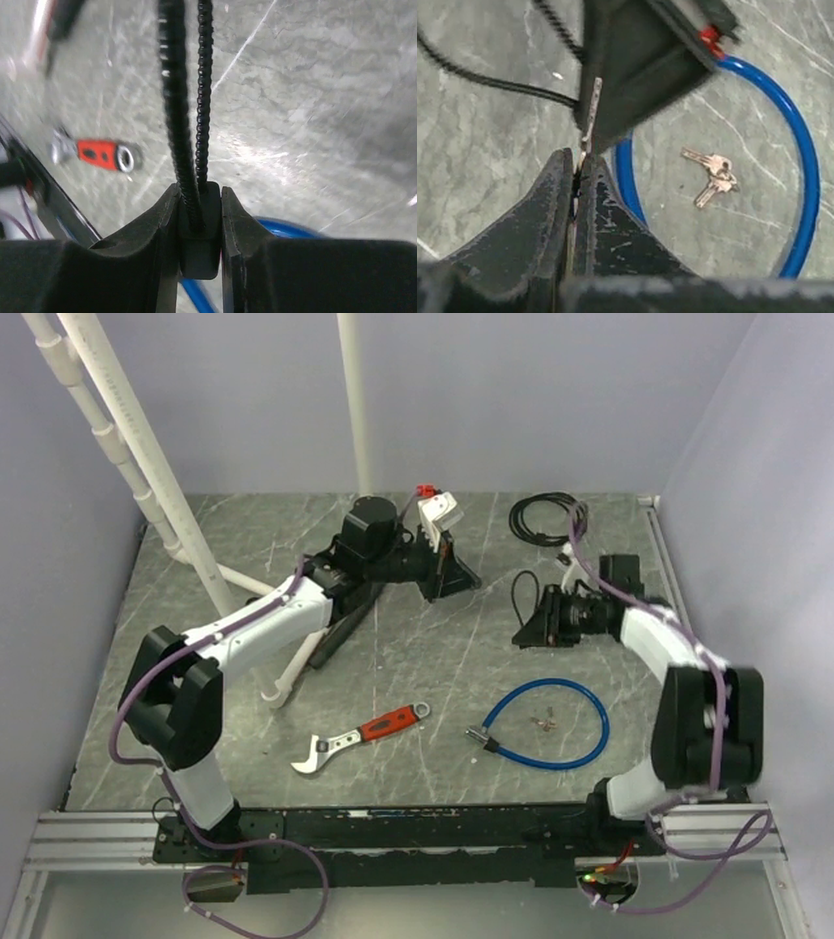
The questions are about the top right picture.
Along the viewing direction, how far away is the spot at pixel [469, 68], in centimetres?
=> around 40.9cm
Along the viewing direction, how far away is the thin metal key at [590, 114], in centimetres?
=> around 29.8cm
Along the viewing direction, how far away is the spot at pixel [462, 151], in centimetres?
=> around 38.6cm
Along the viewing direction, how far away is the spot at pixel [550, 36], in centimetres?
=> around 44.2cm
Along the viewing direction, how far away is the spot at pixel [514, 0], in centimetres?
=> around 44.2cm
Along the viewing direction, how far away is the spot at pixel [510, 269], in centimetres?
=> around 7.7cm
